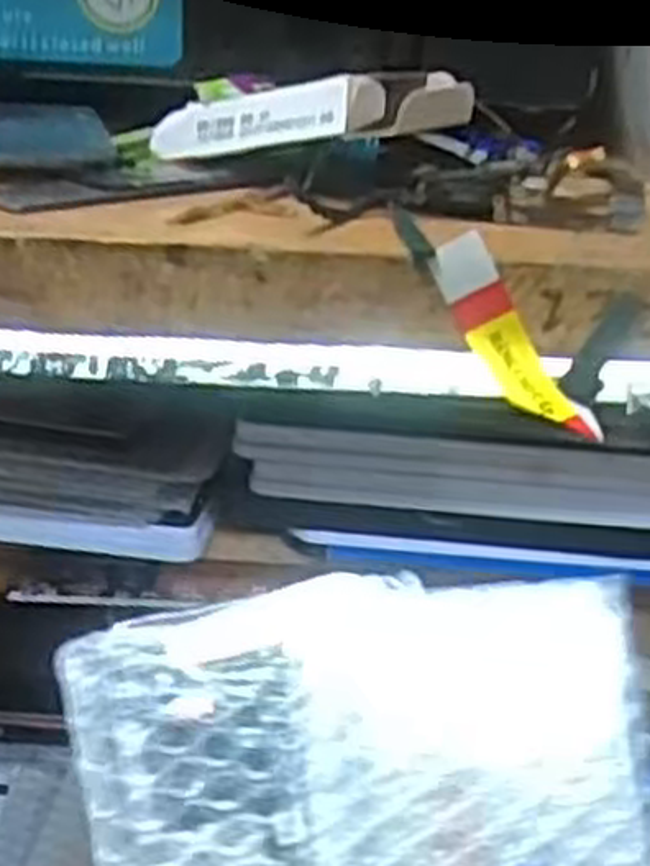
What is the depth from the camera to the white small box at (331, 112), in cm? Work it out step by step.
Edges: (150, 132), (475, 93)
Real size across the view ≈ 6.6 cm
Size in pixels = sqrt((475 - 150)^2 + (132 - 93)^2) = 327 px
Focal length ≈ 1250 px
Distance = focal length * real size / size in pixels = 1250 * 6.6 / 327 = 25.2 cm
